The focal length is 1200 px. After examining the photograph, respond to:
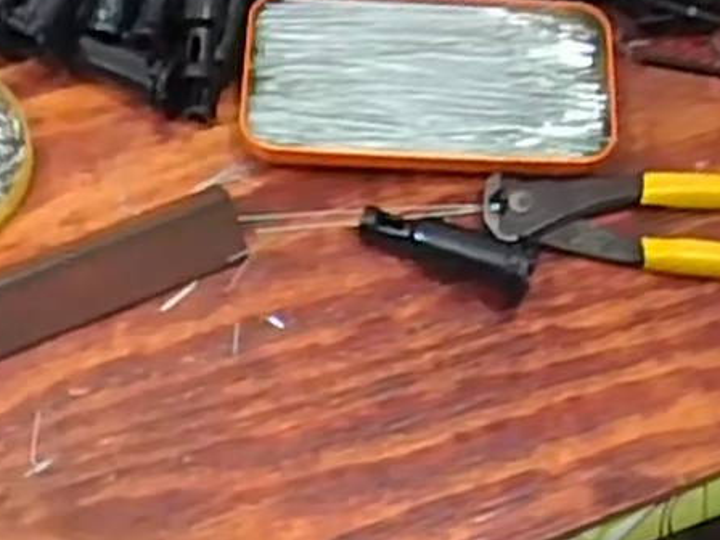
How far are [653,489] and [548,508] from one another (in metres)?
0.038

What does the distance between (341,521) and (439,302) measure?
9.2 cm

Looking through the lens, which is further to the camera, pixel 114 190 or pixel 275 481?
pixel 114 190

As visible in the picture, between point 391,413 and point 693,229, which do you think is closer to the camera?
point 391,413

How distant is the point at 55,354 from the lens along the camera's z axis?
0.435m

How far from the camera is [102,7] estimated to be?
18.99 inches

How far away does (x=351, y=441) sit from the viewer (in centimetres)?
42.2

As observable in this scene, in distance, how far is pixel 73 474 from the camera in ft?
1.362

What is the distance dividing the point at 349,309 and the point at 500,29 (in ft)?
0.447

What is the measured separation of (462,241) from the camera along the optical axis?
1.455 ft

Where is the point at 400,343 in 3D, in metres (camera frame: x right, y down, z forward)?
(0.015, 0.027, 0.442)

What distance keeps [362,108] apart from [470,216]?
0.061 m

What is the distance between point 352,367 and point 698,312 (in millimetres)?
133

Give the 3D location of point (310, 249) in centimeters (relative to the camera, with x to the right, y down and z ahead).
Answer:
(-1.9, -0.7, 45.9)

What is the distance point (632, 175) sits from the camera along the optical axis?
1.536 feet

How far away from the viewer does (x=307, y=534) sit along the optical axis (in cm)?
40.8

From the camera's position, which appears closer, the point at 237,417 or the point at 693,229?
the point at 237,417

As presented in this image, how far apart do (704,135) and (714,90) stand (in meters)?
0.027

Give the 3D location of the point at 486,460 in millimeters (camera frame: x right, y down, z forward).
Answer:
(45, 67, 421)

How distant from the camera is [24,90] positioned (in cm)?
49.2

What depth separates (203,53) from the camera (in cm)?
46.7
